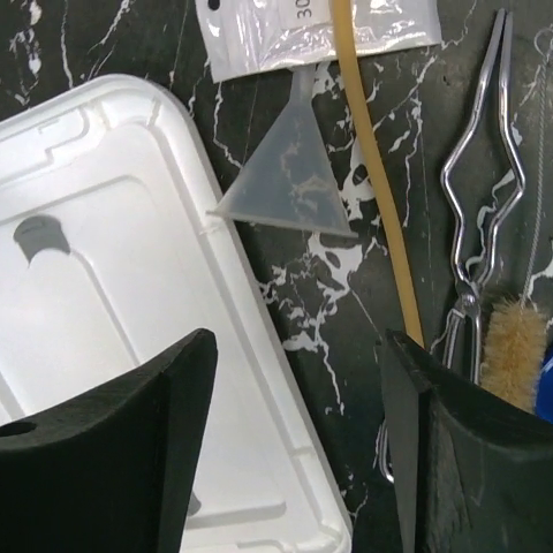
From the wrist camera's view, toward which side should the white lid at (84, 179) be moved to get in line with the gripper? right
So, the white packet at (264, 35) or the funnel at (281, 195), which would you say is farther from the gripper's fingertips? white packet
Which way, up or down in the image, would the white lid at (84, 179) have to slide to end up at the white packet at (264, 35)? up
